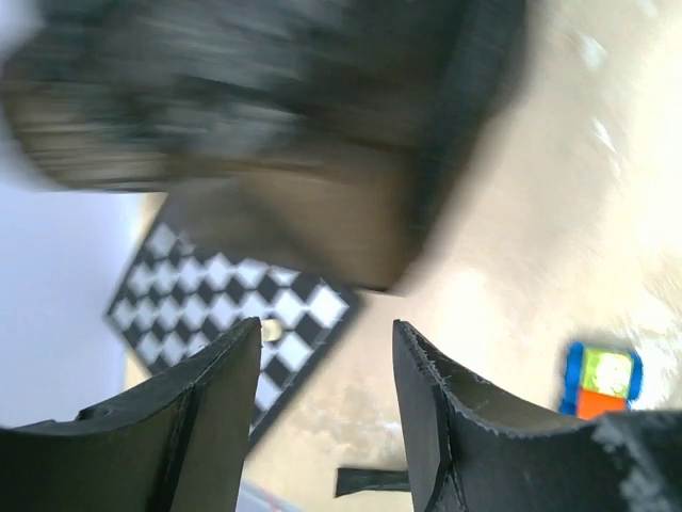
Query: How much farther than pixel (550, 345) is pixel (286, 408) from the camera? No need to be exact.
Result: 13cm
